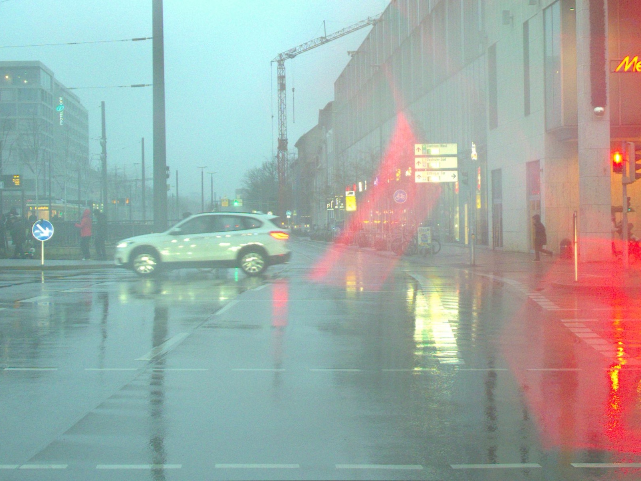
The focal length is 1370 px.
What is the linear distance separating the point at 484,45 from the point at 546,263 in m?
9.21

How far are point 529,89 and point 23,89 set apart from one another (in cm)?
2389

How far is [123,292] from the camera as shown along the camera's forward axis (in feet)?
130

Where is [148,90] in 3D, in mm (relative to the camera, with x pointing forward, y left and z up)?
(39701, 4966, 4297)

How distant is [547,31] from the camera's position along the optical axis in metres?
52.4

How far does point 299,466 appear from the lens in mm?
8161

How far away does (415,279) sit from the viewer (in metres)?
56.9

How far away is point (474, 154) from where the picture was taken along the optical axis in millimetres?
56605

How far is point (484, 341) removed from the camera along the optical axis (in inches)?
2228

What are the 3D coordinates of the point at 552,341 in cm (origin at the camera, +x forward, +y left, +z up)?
(5109, -864, -373)

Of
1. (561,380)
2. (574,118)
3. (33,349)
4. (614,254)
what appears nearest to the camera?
(33,349)

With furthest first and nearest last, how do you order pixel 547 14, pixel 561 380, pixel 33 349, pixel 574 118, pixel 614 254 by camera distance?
pixel 561 380, pixel 547 14, pixel 574 118, pixel 614 254, pixel 33 349

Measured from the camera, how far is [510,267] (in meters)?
56.6

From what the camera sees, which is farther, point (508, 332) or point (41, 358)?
point (508, 332)

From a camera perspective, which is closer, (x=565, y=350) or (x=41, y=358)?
(x=41, y=358)

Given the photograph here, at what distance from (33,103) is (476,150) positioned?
74.9 ft

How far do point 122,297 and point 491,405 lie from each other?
2159 cm

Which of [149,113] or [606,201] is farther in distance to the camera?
[606,201]

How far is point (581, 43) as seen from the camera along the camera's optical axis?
158ft

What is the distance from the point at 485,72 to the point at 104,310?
899 inches

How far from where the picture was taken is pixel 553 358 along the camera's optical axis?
168 ft

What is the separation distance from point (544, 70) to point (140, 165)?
19307 millimetres

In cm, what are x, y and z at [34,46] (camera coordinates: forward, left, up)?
(3892, 810, 547)
